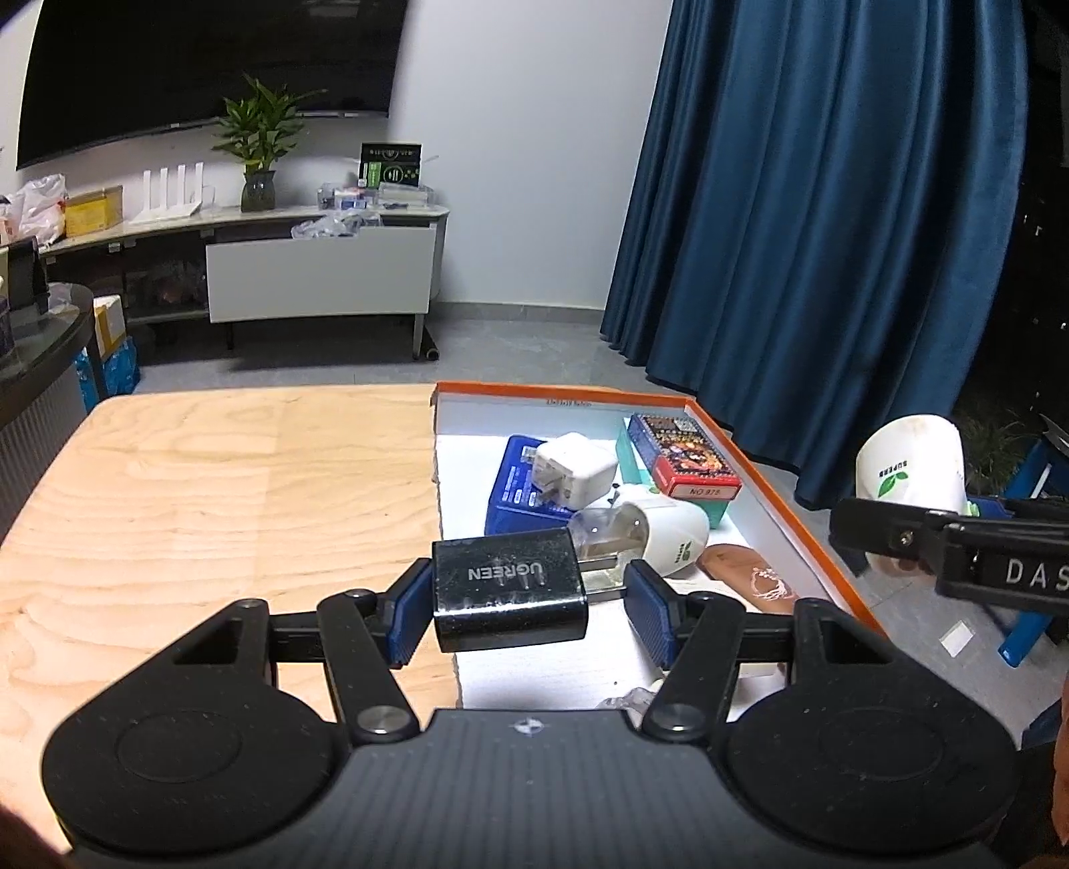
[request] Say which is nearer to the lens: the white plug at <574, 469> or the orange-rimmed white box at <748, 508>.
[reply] The white plug.
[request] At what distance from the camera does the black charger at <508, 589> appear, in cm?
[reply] 13.9 cm.
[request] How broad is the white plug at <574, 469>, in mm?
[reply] 53 mm.
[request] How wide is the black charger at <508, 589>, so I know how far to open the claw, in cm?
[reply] 4.3 cm.
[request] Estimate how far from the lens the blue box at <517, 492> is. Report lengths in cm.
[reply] 31.0 cm.
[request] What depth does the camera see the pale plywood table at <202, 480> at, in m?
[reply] 0.315 m.
